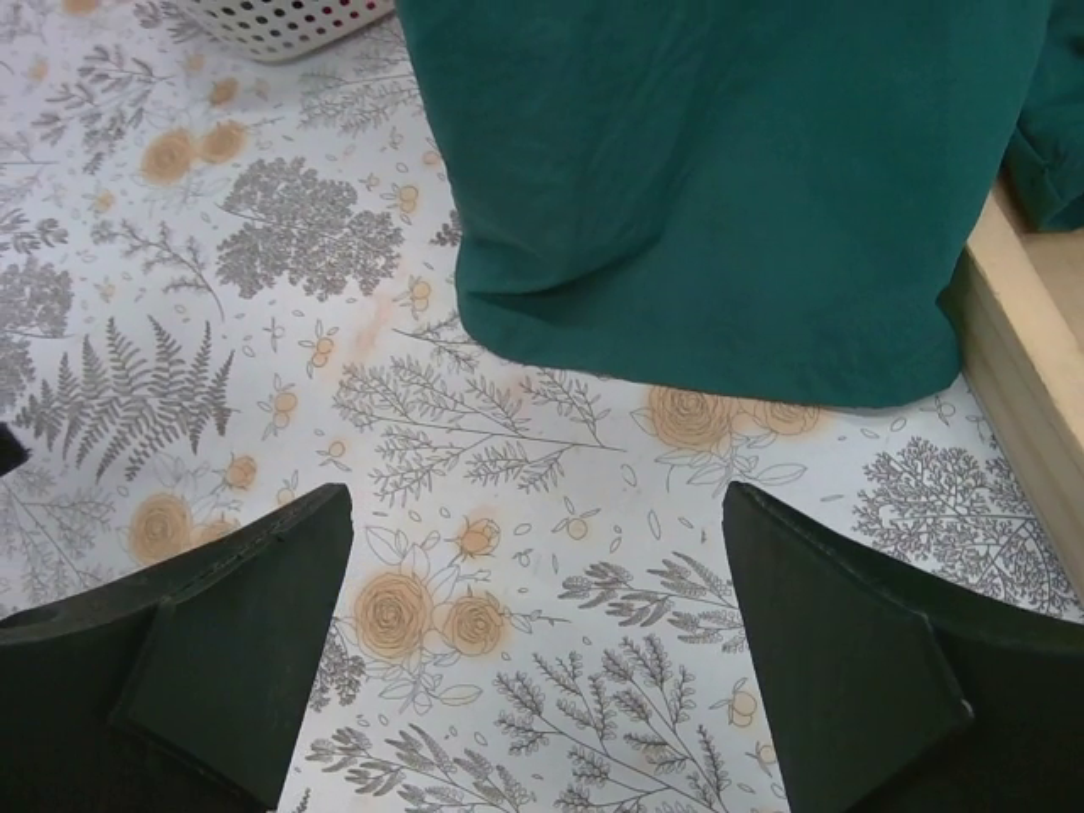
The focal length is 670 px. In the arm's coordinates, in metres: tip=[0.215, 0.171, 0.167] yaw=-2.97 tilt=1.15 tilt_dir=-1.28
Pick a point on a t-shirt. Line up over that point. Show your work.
T-shirt: pixel (720, 195)
Going straight down, the gripper lands at: (632, 545)
Error right in the image: about 0.049 m
Error up in the image: about 0.148 m
Image right, in the arm's axes = (cos(yaw), sin(yaw)) = (cos(-2.97), sin(-2.97)) = (-0.985, -0.171)
Image up, in the arm's axes = (-sin(yaw), cos(yaw)) = (0.171, -0.985)
Move = error right * image right + error up * image up = 0.049 * (-0.985, -0.171) + 0.148 * (0.171, -0.985) = (-0.023, -0.154) m
Target = tip + move = (0.215, 0.171) + (-0.023, -0.154) = (0.192, 0.017) m
Distance to move = sqrt((-0.023)^2 + (-0.154)^2) = 0.156 m
Lined up before the move (within 0.02 m)? 0.156 >= 0.02, so no
